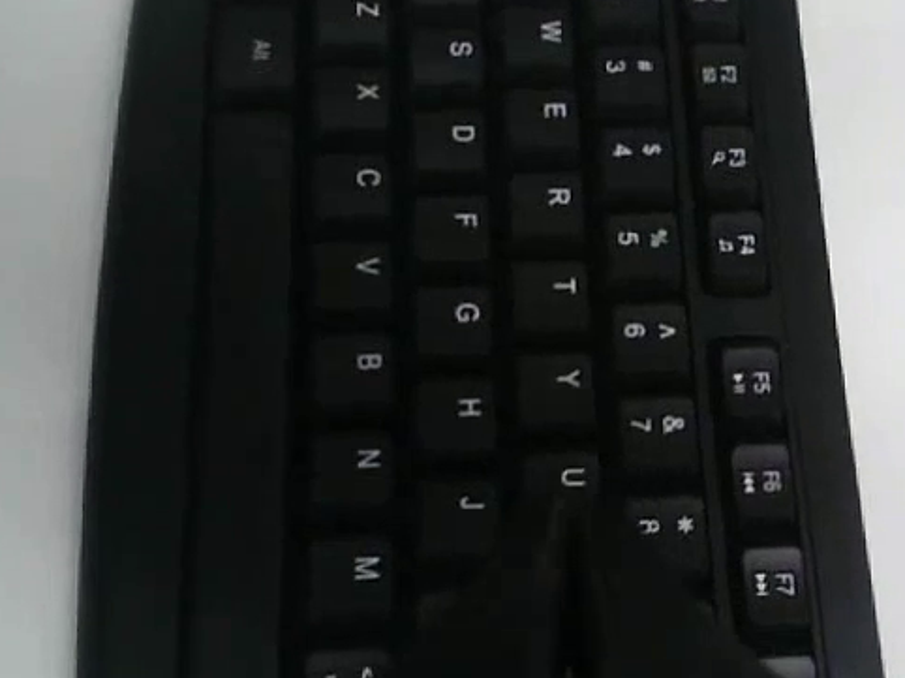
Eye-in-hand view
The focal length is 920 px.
Please find the distance between the keyboard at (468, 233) and the gripper's fingertips. Tell me briefly. Distance from the fingertips to the keyboard: 8.6 cm.
